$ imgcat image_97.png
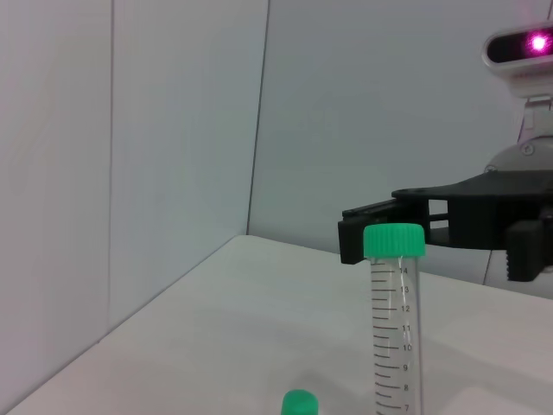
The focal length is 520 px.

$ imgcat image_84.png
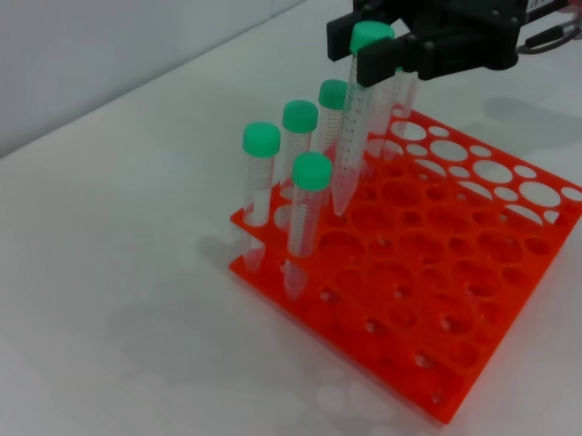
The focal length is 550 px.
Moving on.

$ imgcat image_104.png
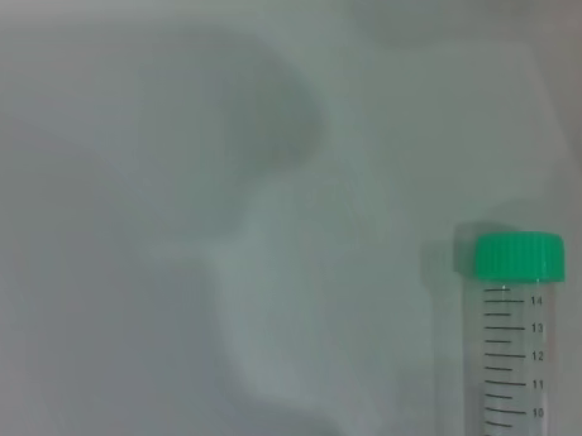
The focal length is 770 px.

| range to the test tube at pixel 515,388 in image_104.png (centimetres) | 17.2 |
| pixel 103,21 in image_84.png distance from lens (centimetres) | 47.4 |
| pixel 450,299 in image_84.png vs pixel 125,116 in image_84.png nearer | pixel 450,299 in image_84.png |
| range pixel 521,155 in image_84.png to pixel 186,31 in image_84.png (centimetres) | 34.6 |
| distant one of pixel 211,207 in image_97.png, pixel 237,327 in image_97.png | pixel 211,207 in image_97.png |
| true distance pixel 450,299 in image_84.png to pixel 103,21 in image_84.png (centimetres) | 36.2 |
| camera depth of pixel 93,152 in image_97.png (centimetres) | 46.5 |
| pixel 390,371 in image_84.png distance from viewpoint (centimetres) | 32.3 |
